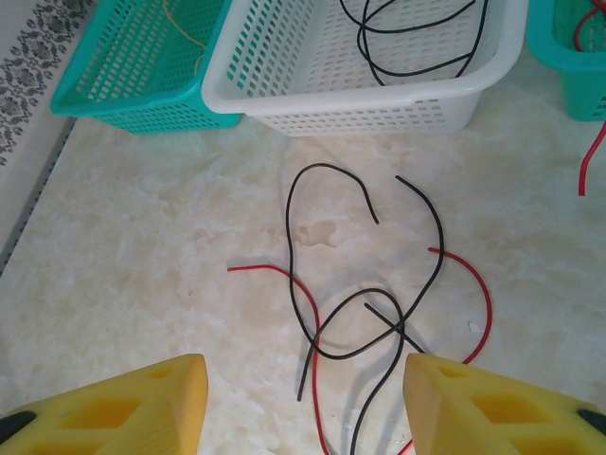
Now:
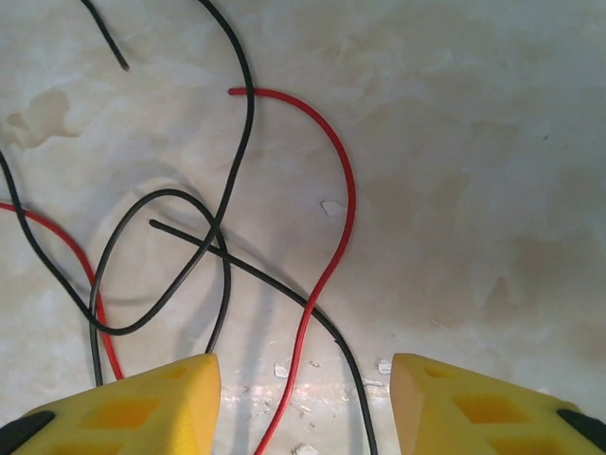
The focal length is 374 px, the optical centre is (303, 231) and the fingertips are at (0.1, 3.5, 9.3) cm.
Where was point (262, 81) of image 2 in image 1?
[448, 248]
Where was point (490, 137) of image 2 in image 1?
[584, 316]
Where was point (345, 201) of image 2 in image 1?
[483, 326]
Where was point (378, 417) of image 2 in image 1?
out of view
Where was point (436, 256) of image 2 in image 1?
[537, 376]
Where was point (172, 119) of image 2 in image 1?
[392, 254]
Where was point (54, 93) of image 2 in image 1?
[329, 222]
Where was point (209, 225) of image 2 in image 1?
[399, 316]
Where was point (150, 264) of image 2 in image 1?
[354, 327]
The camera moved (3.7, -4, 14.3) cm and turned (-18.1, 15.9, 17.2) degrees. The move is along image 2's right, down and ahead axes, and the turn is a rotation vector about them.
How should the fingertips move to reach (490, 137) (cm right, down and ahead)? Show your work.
Match in image 1: (584, 316)
Lens distortion: too large to triangulate
Depth ≈ 15.0 cm
Right of the camera = (x - centre x) · depth / focal length = (490 - 303) · 15.0 / 374 = 7.5 cm
Down from the camera = (y - centre y) · depth / focal length = (137 - 231) · 15.0 / 374 = -3.8 cm
Offset = (right, down, depth) - fingertips = (7.5, -3.8, 15.0) - (0.1, 3.5, 9.3) = (7.4, -7.3, 5.7) cm
Between the fingers? no
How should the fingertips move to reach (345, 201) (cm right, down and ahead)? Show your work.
Match in image 1: (483, 326)
Lens distortion: small
With the camera's turn undone = (483, 326) rotated by (18.1, -15.9, -17.2) degrees = (368, 167)
Disparity in y = 167 - 201 = -34 px
Pixels from centre = 167 - 231 = -64 px
Depth = (focal length · move down - pixels from centre · move ahead) / disparity = (374 · (-4) - (-64) · 14.3) / (-34) = (-1496 - (-915.2)) / (-34) = -580.8 / (-34) = 17.1 cm
Right of the camera = (x - centre x) · depth / focal length = (345 - 303) · 17.1 / 374 = 1.9 cm
Down from the camera = (y - centre y) · depth / focal length = (201 - 231) · 17.1 / 374 = -1.4 cm
Offset = (right, down, depth) - fingertips = (1.9, -1.4, 17.1) - (0.1, 3.5, 9.3) = (1.8, -4.9, 7.8) cm
Between the fingers? no
